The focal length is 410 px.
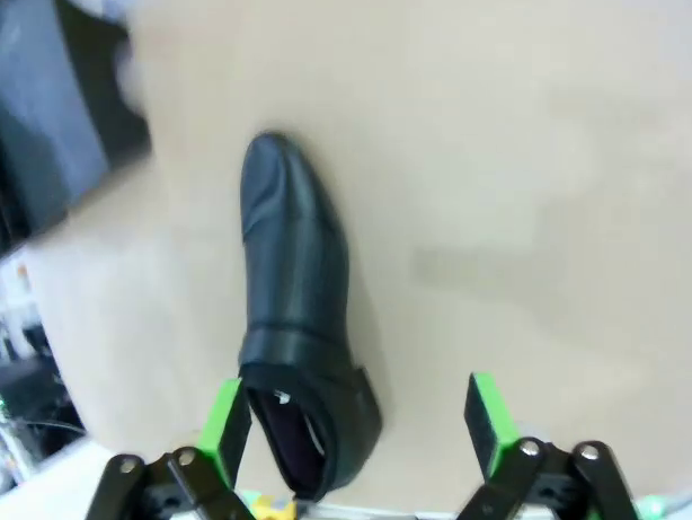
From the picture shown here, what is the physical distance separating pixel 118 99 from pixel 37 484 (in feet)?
3.636

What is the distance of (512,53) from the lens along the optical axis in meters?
0.230

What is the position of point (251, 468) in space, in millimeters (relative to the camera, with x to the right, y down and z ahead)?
(-113, 247, 435)

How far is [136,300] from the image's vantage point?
0.452 m

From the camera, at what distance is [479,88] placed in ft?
0.805

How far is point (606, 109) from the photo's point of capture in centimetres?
21.3

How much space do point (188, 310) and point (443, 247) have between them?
0.277m

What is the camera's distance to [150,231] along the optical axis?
41.2 centimetres

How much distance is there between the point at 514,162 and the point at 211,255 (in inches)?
10.97

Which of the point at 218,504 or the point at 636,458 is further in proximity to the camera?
the point at 636,458

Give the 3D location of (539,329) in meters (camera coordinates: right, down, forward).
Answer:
(0.137, 0.049, 0.265)

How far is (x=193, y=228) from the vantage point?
0.382 m

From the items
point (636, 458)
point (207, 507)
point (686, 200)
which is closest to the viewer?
point (207, 507)

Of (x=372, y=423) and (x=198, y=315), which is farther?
(x=198, y=315)

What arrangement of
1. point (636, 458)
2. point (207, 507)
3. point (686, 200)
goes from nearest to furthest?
point (207, 507) → point (686, 200) → point (636, 458)

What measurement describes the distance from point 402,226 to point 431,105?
0.290ft

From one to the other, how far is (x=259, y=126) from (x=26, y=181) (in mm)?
343

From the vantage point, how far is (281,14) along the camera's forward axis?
29.0 centimetres

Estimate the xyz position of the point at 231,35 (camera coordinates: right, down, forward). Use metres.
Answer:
(-0.101, -0.198, 0.314)

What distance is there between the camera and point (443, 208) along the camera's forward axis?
0.276 m

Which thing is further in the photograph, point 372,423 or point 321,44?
point 372,423

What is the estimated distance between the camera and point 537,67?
225 millimetres

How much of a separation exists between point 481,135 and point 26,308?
3.440 meters
